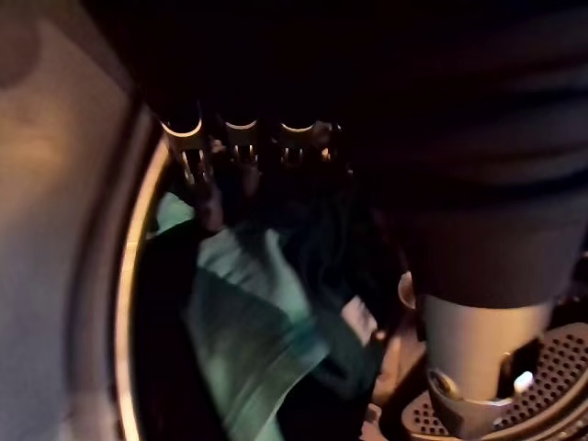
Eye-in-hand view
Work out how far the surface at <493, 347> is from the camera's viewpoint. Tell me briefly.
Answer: From where the picture was taken, the surface at <493, 347> is about 80mm away.
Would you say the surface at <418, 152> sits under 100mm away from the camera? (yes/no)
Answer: yes
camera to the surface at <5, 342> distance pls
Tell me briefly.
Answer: In this image, the depth of the surface at <5, 342> is roughly 75mm.
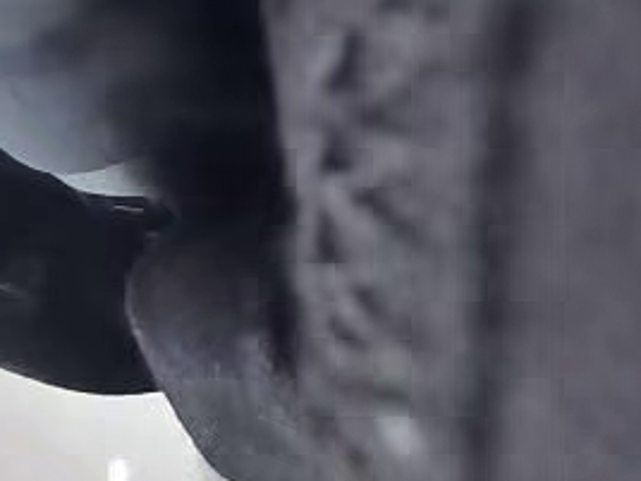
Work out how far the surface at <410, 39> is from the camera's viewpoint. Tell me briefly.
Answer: From where the picture was taken, the surface at <410, 39> is about 32mm away.
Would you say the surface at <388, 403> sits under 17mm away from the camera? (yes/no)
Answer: no
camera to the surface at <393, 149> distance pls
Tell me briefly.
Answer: In this image, the depth of the surface at <393, 149> is roughly 35mm.
